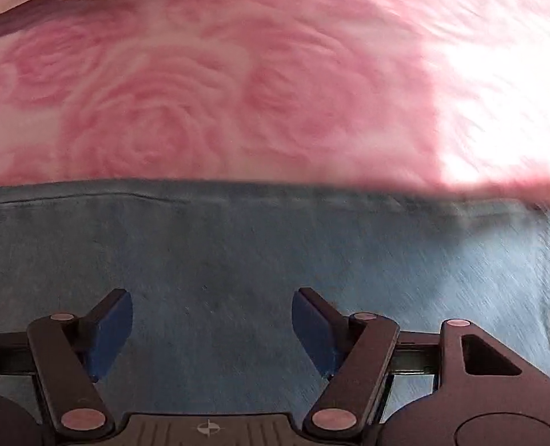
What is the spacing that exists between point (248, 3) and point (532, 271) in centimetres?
23.1

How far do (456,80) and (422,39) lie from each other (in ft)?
0.12

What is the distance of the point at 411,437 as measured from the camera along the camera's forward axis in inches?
2.21

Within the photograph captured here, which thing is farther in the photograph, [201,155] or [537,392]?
[201,155]

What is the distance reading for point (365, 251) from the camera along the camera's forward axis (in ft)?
0.58

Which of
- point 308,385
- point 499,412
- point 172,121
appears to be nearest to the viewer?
point 499,412

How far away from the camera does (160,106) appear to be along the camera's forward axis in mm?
219

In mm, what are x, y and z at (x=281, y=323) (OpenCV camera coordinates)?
(3, 39, 164)

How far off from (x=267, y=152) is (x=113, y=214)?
0.08 m

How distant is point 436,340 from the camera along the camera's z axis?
3.53 inches

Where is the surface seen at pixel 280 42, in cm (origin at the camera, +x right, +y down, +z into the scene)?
(0.6, -10.6, 23.5)

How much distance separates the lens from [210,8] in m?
0.25

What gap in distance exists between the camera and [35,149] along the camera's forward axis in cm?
21.4

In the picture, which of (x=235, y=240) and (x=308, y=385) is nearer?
(x=308, y=385)

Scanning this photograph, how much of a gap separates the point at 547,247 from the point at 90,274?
21.4 centimetres

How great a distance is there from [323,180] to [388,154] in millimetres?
35

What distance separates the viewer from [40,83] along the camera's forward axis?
237 mm

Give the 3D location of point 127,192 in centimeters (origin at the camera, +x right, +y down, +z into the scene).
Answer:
(-7.1, -1.5, 19.6)

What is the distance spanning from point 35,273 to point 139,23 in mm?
179

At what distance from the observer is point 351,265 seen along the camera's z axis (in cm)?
17.3

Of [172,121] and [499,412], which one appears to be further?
[172,121]

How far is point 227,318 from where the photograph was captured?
0.543ft

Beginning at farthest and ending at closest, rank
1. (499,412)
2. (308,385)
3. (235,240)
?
(235,240)
(308,385)
(499,412)
